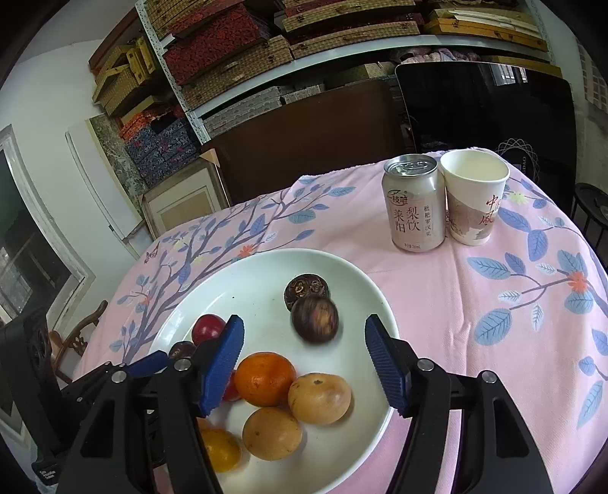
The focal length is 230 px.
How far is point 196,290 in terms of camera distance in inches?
10.55

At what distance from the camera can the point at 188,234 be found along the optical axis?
48.1 centimetres

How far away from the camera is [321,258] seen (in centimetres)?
23.3

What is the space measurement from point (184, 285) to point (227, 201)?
0.799 metres

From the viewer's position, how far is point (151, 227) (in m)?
1.238

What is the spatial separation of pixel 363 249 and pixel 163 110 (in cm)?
162.5

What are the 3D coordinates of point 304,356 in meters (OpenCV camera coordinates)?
(-0.001, 0.084, 0.191)

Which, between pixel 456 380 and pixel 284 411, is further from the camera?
pixel 284 411

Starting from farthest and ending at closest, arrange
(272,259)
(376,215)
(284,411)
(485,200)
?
(376,215), (272,259), (485,200), (284,411)

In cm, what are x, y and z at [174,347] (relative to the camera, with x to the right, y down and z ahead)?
(-14.3, 9.7, 21.3)

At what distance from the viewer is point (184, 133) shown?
1016 millimetres

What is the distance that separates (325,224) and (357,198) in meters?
0.072

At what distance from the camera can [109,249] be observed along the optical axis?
1015mm

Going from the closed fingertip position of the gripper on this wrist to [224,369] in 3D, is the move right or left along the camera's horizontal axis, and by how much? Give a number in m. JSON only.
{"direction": "left", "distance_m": 0.035}

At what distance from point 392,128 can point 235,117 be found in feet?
2.320

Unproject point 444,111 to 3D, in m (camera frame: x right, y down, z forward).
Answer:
(0.516, -0.549, 0.626)

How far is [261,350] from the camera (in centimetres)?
20.9

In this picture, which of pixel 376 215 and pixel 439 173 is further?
pixel 376 215

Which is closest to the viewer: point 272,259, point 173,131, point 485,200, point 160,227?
point 485,200

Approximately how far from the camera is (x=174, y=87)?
76.7 cm

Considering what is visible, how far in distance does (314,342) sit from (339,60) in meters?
1.075

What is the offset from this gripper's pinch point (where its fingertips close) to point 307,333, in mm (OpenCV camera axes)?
(0, 25, 58)

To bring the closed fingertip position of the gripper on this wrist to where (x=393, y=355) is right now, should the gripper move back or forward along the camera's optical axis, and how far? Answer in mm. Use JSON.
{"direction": "back", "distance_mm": 47}

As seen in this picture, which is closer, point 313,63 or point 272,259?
point 272,259

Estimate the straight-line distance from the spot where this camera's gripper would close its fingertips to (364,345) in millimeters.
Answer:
67

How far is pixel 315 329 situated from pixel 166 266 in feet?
1.216

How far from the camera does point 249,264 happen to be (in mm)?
273
